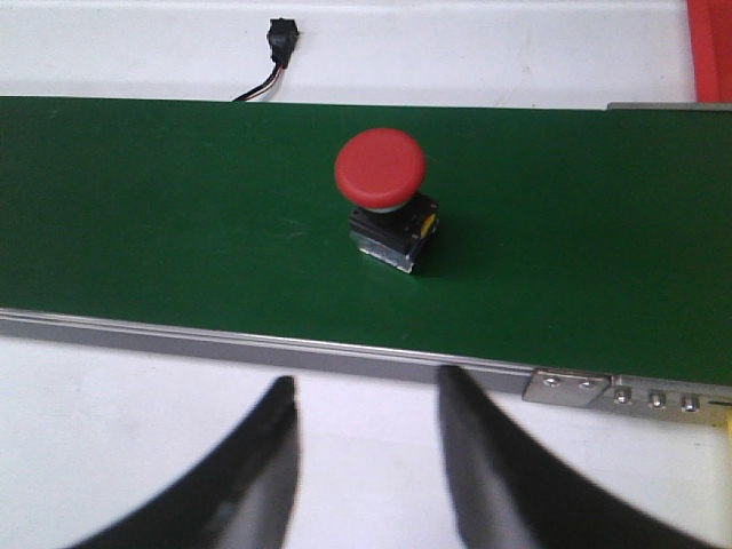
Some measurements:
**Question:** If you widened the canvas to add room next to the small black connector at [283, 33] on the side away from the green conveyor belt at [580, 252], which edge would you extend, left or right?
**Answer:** left

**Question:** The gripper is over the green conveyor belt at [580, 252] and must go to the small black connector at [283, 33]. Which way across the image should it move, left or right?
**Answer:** left

